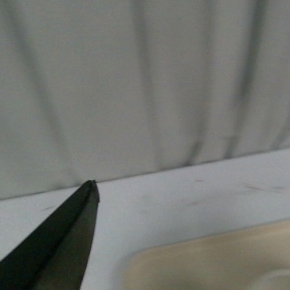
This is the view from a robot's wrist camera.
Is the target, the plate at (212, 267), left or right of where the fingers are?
right
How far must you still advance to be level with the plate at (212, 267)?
approximately 139 mm
